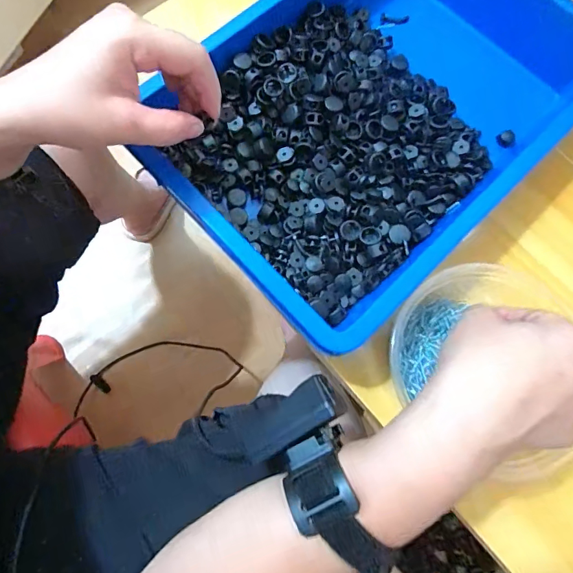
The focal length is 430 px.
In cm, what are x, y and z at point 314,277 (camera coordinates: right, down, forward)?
(2.0, -0.8, 33.6)

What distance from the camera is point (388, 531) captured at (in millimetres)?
239

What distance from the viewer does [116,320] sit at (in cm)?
81.8

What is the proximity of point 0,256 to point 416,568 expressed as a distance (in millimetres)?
832

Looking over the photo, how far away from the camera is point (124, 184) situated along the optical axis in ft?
2.041

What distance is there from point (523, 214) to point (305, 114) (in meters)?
0.213

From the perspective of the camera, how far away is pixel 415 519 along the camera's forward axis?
23.8 centimetres

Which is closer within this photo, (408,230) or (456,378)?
(456,378)

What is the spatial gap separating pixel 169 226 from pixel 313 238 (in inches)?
22.25

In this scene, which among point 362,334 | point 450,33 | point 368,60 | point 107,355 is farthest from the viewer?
point 107,355

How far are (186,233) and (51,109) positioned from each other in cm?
63.4

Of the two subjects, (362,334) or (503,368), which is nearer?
(503,368)

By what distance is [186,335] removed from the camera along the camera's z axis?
0.815 m

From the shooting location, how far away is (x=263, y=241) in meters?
0.338

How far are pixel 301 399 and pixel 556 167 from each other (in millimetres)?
328

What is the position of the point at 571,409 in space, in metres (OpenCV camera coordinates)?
(0.145, 0.062, 0.250)

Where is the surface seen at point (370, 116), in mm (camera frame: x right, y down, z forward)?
(69, -144, 367)

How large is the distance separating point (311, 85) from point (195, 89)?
143mm

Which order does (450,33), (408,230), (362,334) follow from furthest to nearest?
1. (450,33)
2. (408,230)
3. (362,334)

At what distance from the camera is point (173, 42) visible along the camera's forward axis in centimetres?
21.3

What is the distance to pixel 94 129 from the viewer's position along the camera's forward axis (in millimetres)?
221

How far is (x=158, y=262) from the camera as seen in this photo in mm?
846

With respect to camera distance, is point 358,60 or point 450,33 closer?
point 358,60
